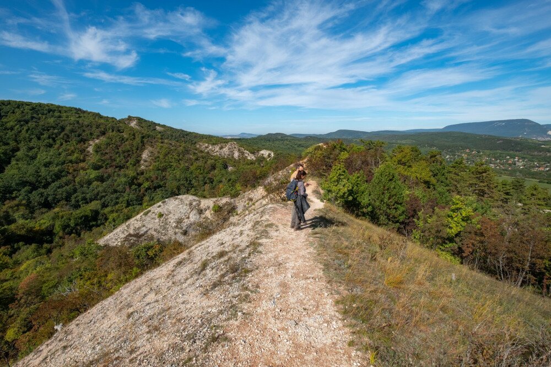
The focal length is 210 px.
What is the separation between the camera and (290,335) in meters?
4.23

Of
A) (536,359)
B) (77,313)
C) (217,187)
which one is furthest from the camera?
(217,187)

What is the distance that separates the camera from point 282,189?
62.5 ft

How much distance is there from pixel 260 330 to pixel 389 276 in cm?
382

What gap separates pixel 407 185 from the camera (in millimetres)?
28641

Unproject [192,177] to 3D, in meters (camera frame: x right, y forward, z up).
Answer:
(-28.77, 72.38, 1.99)

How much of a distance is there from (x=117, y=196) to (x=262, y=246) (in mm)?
68861

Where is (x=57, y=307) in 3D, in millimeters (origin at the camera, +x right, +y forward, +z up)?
(-10329, 9930, -5848)

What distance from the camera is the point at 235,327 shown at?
4.51m

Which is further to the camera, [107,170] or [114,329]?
[107,170]

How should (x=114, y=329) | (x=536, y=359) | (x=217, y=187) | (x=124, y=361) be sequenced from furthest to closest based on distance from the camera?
(x=217, y=187)
(x=114, y=329)
(x=124, y=361)
(x=536, y=359)

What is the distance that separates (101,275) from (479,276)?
21.5m

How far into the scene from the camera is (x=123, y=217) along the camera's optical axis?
51.5m

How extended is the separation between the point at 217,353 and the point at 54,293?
1623 centimetres

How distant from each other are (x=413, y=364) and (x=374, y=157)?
31.8 meters

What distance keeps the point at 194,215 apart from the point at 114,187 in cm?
5273

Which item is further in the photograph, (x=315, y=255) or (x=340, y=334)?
(x=315, y=255)

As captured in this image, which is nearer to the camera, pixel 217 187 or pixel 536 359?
pixel 536 359

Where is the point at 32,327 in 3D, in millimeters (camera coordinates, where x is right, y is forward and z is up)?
(-13076, 11289, -7715)

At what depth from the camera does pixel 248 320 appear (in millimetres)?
4641

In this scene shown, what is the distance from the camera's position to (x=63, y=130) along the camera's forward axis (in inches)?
3147

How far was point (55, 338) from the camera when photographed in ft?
23.9

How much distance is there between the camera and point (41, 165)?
6625cm
